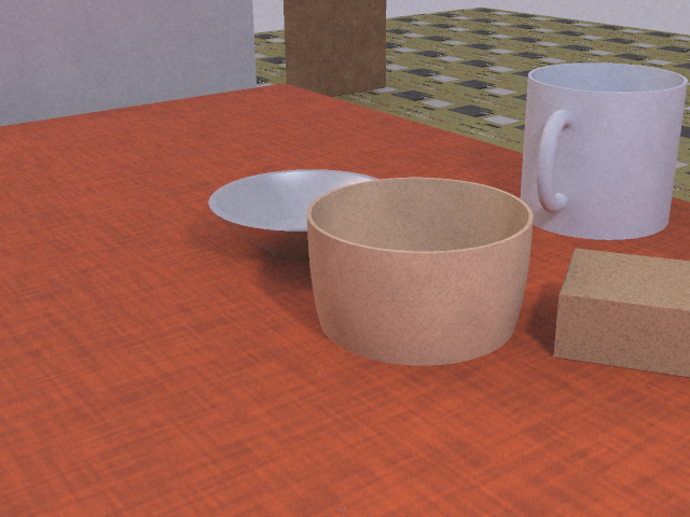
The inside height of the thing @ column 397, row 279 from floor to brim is 5.4 centimeters.
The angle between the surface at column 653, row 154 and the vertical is 0°.
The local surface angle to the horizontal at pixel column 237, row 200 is 46°.
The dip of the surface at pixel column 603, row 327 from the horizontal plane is 90°.
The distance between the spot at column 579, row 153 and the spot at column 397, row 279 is 20.2 centimeters.
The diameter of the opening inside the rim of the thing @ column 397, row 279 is 10.5 centimeters.
